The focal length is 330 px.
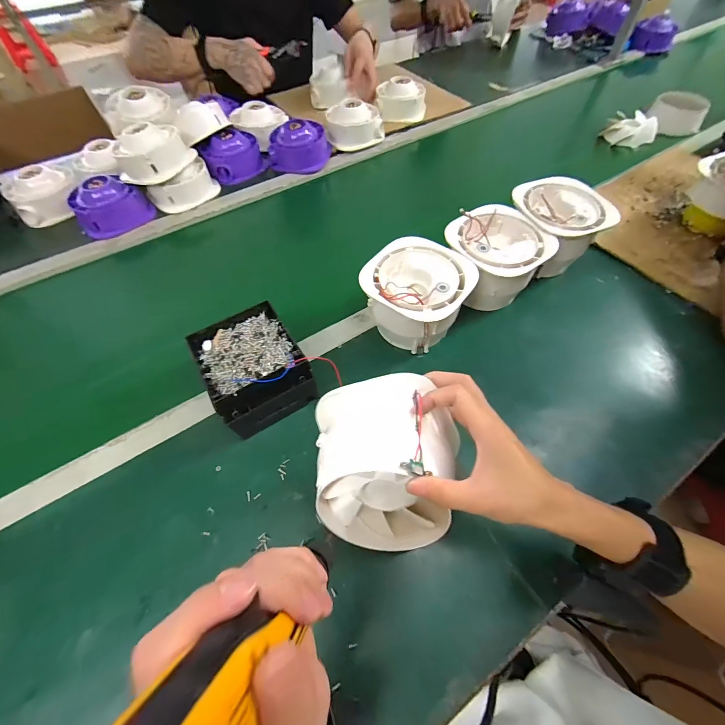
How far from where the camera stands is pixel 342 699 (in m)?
0.29

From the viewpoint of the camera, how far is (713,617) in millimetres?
250

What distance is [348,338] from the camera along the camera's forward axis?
51.0 cm

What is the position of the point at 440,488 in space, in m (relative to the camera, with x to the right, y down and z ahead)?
(0.057, 0.091, 0.237)

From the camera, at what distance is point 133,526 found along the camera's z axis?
38.0 centimetres

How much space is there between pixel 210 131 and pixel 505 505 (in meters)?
0.89

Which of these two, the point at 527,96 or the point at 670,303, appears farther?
the point at 527,96

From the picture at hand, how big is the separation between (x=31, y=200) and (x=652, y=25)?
217.0 cm

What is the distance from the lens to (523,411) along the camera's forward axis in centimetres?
49.5

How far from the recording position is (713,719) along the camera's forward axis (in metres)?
0.33

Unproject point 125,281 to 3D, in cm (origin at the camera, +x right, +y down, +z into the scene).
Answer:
(-52.9, -18.2, 73.4)

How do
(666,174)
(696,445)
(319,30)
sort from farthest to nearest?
(319,30), (666,174), (696,445)

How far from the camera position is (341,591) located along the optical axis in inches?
13.14

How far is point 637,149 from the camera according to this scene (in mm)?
845

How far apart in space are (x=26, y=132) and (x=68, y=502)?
1.53 metres

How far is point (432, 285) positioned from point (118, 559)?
49.7 centimetres

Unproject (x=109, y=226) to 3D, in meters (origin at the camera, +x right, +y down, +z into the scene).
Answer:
(-0.502, -0.270, 0.650)

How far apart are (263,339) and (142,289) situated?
52.8 cm

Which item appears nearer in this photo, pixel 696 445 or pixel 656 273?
pixel 696 445

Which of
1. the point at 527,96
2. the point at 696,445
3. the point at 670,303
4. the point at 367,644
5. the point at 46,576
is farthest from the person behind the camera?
the point at 527,96

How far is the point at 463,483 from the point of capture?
239 mm

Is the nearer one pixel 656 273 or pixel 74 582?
pixel 74 582

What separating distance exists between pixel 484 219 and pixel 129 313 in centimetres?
78.0
